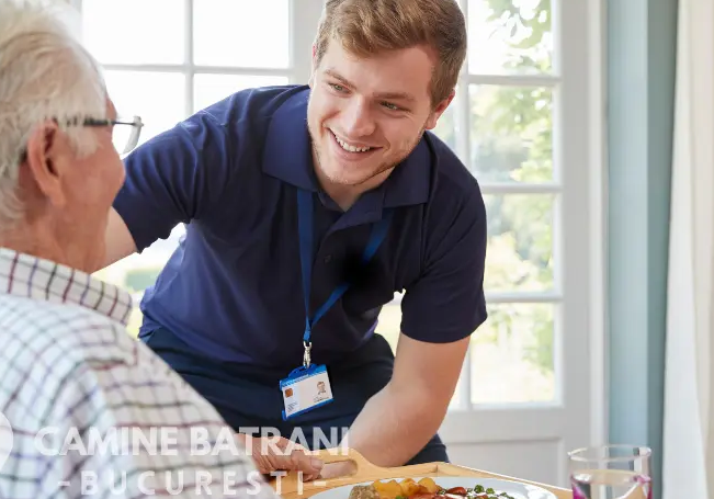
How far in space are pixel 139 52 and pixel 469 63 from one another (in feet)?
3.64

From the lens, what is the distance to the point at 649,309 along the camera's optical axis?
11.2 ft

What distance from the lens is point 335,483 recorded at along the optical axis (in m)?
1.56

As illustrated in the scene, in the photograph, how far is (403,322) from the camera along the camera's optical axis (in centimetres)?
222

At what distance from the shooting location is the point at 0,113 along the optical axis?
994mm

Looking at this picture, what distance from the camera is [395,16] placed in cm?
192

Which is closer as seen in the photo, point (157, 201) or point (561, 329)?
point (157, 201)

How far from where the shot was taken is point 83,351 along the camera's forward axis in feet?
2.92

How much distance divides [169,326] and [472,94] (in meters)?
1.64

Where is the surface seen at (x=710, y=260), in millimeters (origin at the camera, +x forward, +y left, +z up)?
(3278, -1108, -34)

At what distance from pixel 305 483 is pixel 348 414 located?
2.42ft

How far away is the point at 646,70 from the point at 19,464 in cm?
293

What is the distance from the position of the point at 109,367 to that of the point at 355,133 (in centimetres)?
112

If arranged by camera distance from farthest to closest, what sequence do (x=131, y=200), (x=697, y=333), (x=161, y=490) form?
1. (x=697, y=333)
2. (x=131, y=200)
3. (x=161, y=490)

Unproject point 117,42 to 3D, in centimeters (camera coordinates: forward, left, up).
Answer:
(323, 75, 65)

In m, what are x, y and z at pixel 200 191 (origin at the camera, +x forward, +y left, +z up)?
(2.08, 0.31, 0.12)

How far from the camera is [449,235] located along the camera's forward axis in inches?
85.7

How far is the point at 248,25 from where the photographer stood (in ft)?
11.0

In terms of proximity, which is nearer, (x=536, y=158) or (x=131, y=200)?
(x=131, y=200)

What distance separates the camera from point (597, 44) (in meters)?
3.60

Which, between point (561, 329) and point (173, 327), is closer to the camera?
point (173, 327)

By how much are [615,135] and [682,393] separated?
0.89 metres

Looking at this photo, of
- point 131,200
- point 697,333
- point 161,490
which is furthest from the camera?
point 697,333
